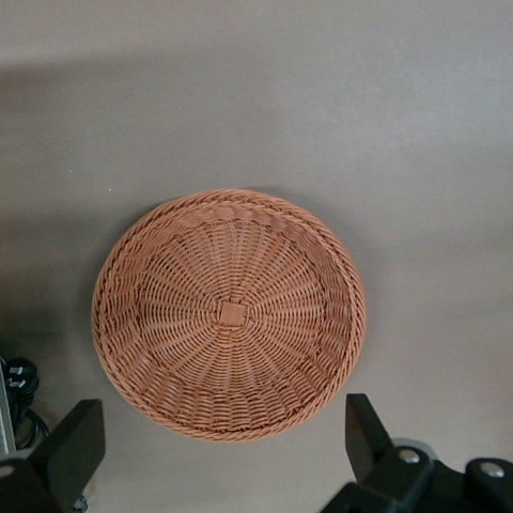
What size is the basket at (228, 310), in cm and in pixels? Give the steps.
True size ≈ 28.8 cm
Edges: (92, 315), (364, 315)
Size in pixels = 364 - 92 = 272 px
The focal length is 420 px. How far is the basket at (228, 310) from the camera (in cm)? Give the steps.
Depth = focal length · true size / size in pixels = 420 · 28.8 / 272 = 44.5 cm
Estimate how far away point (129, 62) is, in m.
0.419
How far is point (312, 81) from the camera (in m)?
0.440
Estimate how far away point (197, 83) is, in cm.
43.0
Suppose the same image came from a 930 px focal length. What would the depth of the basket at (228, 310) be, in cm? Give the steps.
Depth = focal length · true size / size in pixels = 930 · 28.8 / 272 = 98.5 cm
